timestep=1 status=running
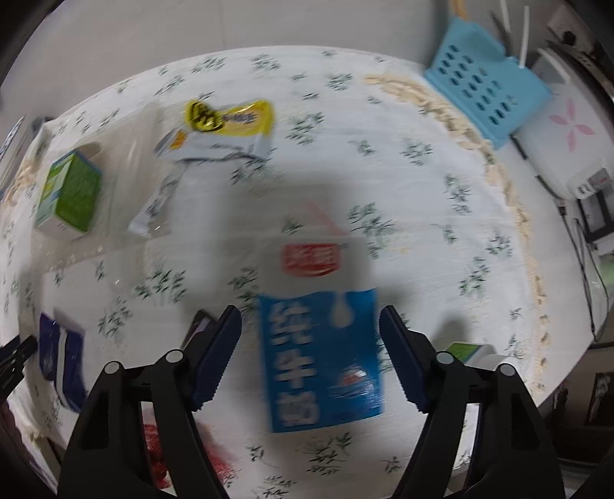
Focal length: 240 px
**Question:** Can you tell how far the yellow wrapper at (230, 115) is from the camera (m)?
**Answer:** Roughly 0.185 m

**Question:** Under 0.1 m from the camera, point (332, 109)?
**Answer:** No

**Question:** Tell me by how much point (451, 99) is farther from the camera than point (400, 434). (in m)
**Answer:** Roughly 0.096 m

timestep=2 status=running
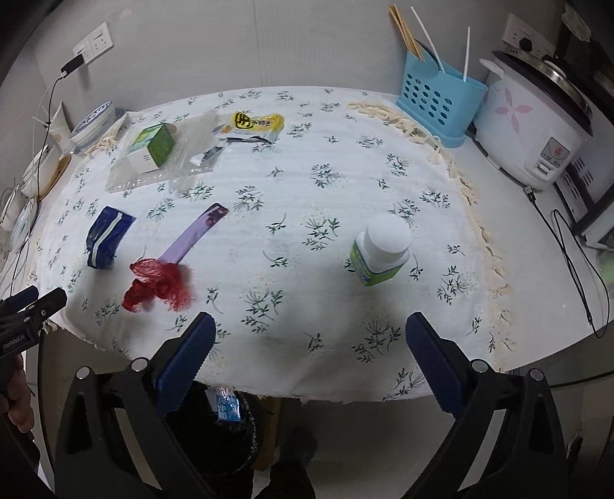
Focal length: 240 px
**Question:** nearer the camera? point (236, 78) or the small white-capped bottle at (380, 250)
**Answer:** The small white-capped bottle at (380, 250)

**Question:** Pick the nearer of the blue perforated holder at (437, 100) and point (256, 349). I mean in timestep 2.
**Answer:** Point (256, 349)

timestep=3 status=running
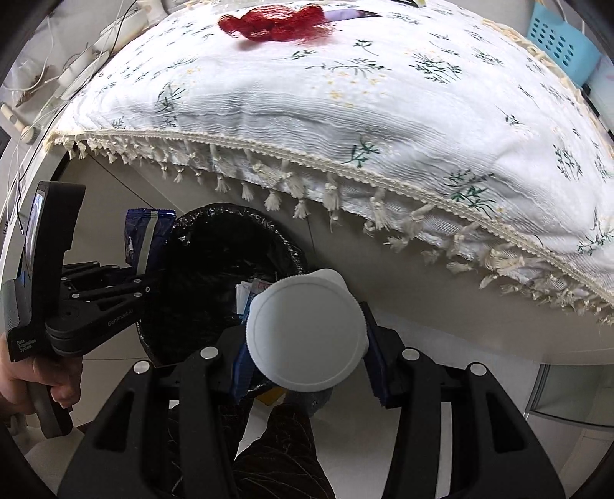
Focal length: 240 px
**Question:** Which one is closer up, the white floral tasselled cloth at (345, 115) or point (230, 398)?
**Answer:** Point (230, 398)

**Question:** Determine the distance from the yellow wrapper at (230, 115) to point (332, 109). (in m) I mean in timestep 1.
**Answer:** Roughly 0.104 m

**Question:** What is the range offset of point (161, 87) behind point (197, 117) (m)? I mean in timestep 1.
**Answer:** Roughly 0.028 m

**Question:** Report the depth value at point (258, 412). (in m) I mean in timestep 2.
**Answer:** Roughly 0.359 m

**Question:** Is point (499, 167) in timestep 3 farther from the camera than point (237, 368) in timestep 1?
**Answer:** No

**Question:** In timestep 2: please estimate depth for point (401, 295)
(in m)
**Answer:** Roughly 0.220 m

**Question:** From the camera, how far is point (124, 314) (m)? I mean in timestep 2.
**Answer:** Roughly 0.203 m

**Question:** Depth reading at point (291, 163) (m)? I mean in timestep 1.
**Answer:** Roughly 0.190 m

